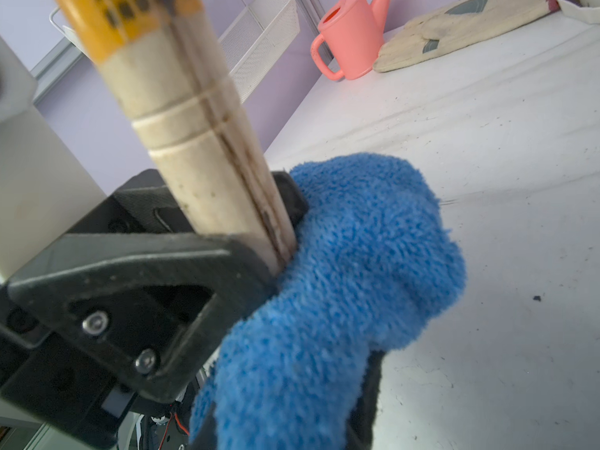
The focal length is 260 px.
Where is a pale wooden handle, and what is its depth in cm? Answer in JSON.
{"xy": [157, 55], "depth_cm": 4.4}
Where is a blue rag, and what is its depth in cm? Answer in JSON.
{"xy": [373, 275], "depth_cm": 5.9}
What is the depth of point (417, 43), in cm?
44.9
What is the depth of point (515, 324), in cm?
18.5
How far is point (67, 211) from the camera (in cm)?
11.1
